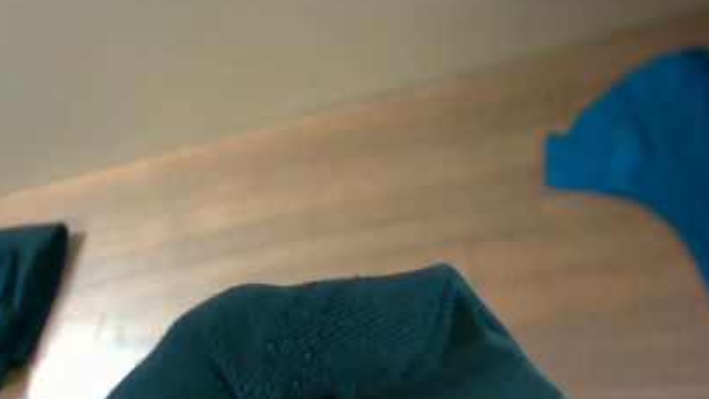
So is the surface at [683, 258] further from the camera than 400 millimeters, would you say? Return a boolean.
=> true
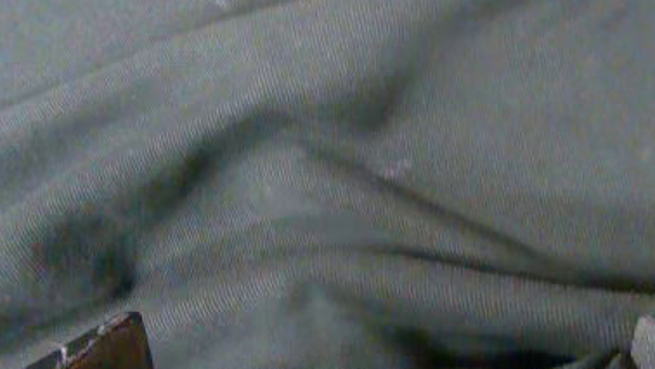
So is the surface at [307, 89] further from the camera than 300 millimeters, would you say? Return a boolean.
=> false
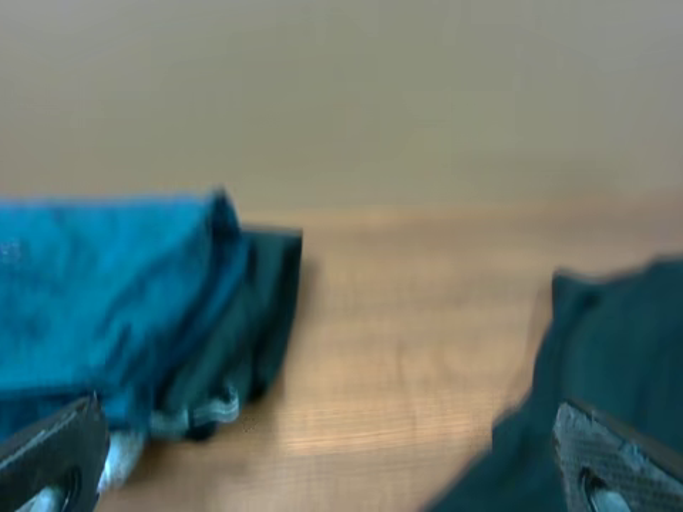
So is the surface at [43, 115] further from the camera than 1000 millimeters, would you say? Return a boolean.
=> false
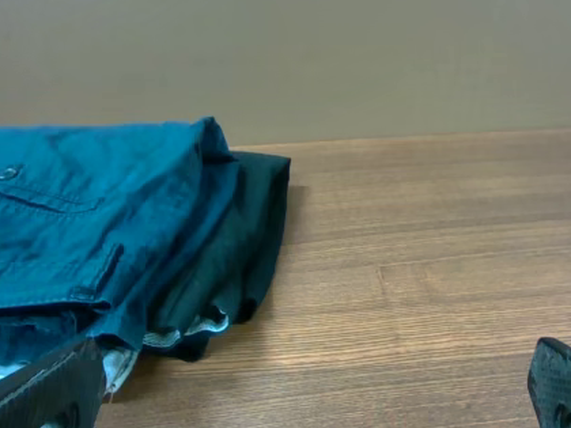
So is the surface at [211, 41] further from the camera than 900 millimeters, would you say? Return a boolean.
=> false
